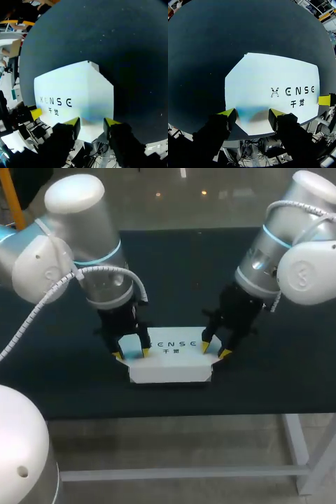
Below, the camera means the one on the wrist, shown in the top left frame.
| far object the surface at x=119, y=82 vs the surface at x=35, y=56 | surface at x=35, y=56 |
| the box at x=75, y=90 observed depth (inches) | 4.5 |
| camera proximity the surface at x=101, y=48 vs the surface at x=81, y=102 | surface at x=81, y=102 |
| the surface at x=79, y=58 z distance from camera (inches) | 6.2 |
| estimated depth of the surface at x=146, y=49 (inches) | 3.4 |
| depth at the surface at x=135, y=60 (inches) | 4.0 |
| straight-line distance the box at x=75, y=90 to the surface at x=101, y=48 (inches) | 3.8 |
